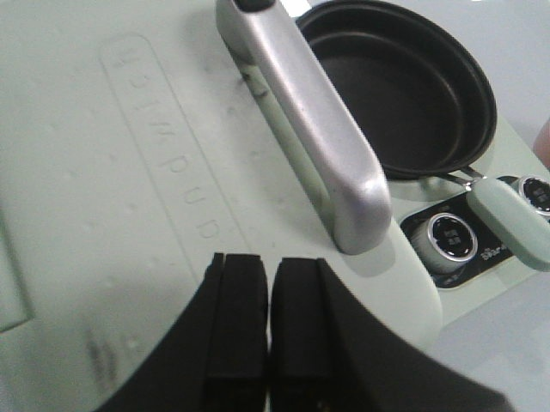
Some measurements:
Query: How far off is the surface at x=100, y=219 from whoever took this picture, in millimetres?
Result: 197 millimetres
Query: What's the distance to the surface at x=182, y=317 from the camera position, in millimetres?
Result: 84 millimetres
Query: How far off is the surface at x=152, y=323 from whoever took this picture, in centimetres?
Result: 18.1 centimetres
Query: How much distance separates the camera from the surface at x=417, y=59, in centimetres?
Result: 36.7 centimetres
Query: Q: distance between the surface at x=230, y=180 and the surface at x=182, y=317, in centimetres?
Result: 12.5 centimetres
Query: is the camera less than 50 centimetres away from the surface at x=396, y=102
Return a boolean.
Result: True
